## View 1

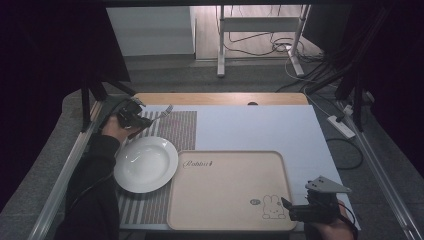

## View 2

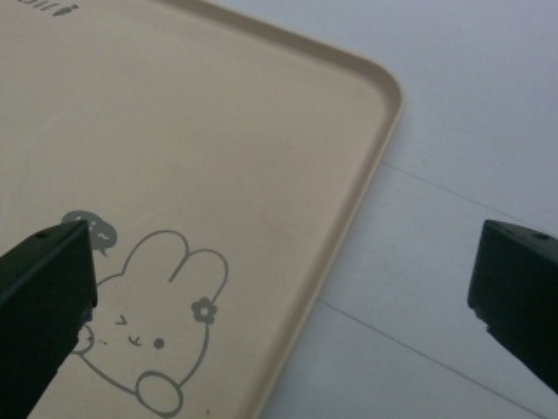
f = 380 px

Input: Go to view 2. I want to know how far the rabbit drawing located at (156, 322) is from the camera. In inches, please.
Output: 6.6 inches
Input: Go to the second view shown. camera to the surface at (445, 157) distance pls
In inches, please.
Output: 9.0 inches
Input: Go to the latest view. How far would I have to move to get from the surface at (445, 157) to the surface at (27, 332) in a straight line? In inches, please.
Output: 8.9 inches
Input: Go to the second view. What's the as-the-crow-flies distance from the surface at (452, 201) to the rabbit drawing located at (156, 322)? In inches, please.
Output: 6.6 inches
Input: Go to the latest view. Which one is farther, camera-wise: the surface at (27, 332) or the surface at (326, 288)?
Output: The surface at (326, 288)
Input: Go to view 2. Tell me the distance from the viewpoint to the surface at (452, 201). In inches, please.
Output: 8.5 inches
